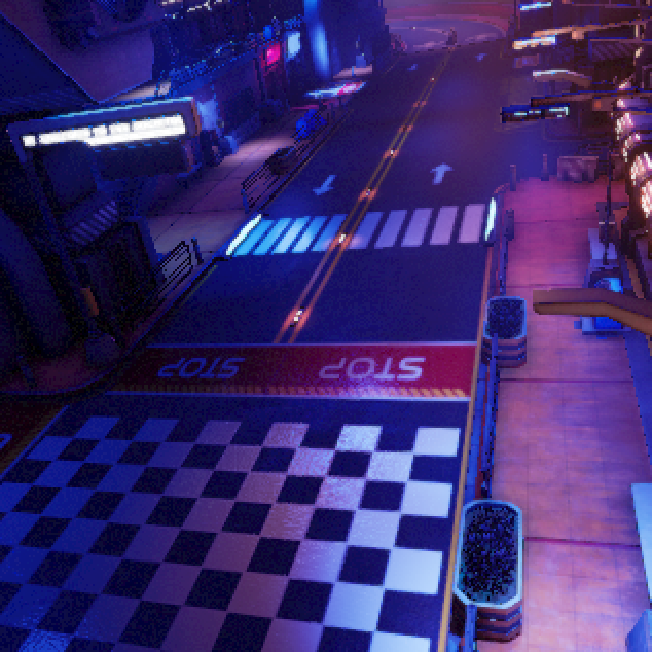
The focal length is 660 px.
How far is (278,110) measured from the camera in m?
47.2

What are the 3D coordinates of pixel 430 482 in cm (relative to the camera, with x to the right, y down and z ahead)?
(218, 333, 1375)

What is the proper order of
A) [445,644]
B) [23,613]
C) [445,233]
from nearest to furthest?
[445,644] < [23,613] < [445,233]

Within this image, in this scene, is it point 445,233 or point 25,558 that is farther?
point 445,233

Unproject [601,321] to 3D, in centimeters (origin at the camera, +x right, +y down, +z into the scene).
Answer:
(702, -4, 1710)

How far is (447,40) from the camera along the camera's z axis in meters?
68.4

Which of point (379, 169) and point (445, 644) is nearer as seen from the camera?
point (445, 644)

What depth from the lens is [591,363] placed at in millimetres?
16198

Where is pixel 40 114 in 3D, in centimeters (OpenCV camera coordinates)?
(-854, -624, 1967)

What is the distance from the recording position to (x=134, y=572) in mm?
12818

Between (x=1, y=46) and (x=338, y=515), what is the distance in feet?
44.8

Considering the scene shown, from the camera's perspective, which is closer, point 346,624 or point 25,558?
point 346,624

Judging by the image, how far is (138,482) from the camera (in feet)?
50.1

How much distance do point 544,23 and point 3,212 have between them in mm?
51751

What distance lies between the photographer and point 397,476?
14.1 metres

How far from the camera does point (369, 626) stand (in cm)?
1097

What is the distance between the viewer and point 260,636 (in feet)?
36.4

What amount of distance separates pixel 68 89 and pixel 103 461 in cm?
986

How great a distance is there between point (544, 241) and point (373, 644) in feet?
52.1

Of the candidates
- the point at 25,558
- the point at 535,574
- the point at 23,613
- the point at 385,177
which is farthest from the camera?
the point at 385,177

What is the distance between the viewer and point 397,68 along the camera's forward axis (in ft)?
193

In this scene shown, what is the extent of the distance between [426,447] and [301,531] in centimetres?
351

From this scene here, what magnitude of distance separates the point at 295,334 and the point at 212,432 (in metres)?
4.91
